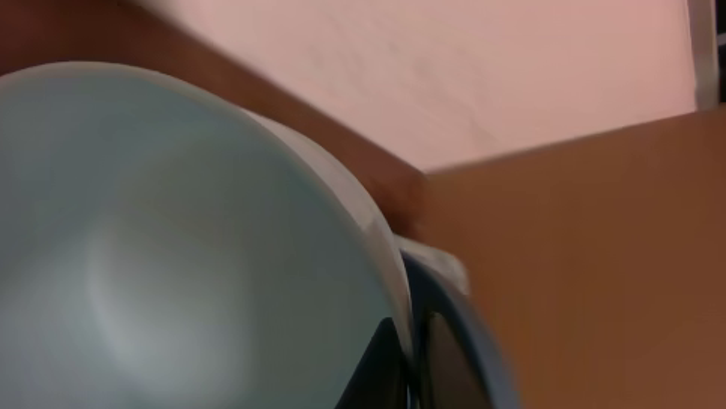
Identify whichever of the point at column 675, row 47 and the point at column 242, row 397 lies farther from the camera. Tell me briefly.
The point at column 675, row 47 is the more distant one.
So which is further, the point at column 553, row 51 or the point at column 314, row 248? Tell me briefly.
the point at column 553, row 51
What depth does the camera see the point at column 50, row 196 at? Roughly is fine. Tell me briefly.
Approximately 128 millimeters.
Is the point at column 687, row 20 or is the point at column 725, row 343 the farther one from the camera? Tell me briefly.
The point at column 725, row 343 is further.
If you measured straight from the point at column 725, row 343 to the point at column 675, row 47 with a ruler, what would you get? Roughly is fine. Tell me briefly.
That's roughly 284 millimeters.
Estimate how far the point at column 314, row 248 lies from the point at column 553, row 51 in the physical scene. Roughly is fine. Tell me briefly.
About 370 millimeters apart.
